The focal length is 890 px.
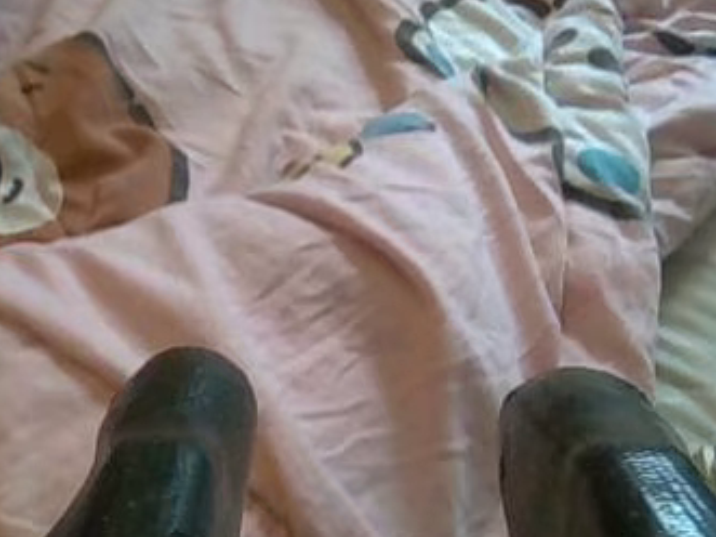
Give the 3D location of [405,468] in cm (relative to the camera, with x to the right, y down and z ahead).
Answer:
(1.1, 4.6, 19.6)

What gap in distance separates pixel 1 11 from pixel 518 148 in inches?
8.20

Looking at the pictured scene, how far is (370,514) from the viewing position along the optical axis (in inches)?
7.25

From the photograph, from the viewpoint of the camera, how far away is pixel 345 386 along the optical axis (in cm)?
20.1

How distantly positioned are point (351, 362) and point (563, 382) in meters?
0.115

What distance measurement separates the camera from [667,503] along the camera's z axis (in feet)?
0.215

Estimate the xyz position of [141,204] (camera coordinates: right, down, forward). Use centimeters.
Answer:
(-6.8, -2.0, 27.4)

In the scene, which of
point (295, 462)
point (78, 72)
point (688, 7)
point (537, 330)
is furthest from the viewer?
point (688, 7)

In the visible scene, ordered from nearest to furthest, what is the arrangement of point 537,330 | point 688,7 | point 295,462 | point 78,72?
point 295,462 → point 537,330 → point 78,72 → point 688,7

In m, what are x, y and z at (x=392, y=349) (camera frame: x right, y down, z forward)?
(0.008, 0.020, 0.209)

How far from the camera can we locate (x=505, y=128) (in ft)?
1.009

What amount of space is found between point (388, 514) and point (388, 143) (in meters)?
0.126

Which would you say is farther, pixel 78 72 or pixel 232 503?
pixel 78 72

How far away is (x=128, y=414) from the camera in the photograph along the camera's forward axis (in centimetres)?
8.2

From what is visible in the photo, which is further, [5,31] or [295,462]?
[5,31]

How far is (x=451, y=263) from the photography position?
9.06 inches

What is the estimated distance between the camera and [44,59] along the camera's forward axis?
0.312 meters

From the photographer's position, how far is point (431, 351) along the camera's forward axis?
209mm

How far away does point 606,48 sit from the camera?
13.21 inches

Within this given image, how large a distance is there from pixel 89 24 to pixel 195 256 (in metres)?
0.170

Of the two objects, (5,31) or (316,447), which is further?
(5,31)

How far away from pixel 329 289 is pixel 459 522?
6.4 centimetres

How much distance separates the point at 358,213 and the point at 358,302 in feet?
0.091
